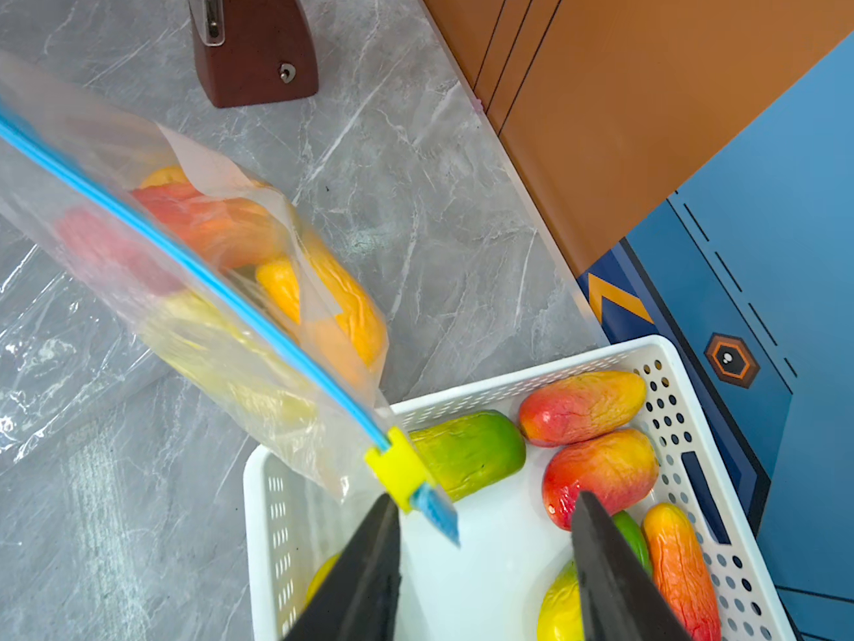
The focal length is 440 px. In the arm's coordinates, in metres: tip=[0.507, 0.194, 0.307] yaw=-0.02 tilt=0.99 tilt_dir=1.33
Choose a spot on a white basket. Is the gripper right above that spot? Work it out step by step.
White basket: pixel (473, 591)
Going straight down, the gripper lands at: (369, 516)
Gap right in the image ~ 0.085 m
Gap up in the image ~ -0.046 m
Image right, in the arm's axes = (cos(yaw), sin(yaw)) = (cos(-0.02), sin(-0.02)) = (1.000, -0.020)
Image up, in the arm's axes = (-sin(yaw), cos(yaw)) = (0.020, 1.000)
Move = gap right * image right + gap up * image up = 0.085 * (1.000, -0.020) + (-0.046) * (0.020, 1.000) = (0.084, -0.048) m
Goal = tip + move = (0.507, 0.194) + (0.084, -0.048) = (0.591, 0.146) m
Length of the move = sqrt(0.084**2 + (-0.048)**2) = 0.097 m
Lined up (within 0.02 m)? 0.097 >= 0.02, so no
